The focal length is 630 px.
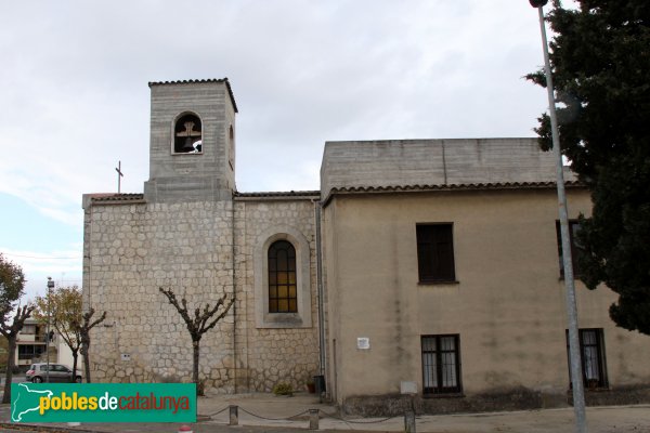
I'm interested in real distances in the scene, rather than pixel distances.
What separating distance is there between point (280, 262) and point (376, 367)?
299 inches

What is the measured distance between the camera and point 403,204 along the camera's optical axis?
16.6 meters

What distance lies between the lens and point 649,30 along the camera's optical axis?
966 centimetres

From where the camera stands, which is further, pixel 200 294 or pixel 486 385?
pixel 200 294

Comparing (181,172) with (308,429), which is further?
(181,172)

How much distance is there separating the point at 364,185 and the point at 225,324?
7302 mm

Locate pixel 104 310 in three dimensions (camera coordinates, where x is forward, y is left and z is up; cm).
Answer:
(2166, 752, -320)

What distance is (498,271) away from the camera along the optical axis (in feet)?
53.3

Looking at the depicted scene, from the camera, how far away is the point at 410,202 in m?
16.6

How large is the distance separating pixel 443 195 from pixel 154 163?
11.0m

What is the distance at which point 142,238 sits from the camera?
22.0 meters

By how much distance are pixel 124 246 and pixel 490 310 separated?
12.7m

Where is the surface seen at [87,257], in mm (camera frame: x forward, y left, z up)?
(22062, 8265, -1412)

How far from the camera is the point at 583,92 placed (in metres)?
9.92

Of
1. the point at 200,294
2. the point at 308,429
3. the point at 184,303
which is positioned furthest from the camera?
the point at 200,294

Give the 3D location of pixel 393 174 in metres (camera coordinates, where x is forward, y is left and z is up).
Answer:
(17.81, -1.93, 1.17)

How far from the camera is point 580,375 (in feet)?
33.4

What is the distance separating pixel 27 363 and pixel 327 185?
62.0 m

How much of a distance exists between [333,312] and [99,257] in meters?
9.16

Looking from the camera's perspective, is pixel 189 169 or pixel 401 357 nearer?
pixel 401 357

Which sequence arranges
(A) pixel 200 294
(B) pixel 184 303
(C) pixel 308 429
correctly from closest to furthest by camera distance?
(C) pixel 308 429, (B) pixel 184 303, (A) pixel 200 294

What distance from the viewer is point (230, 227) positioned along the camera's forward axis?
2203 cm

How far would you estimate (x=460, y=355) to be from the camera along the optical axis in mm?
15805
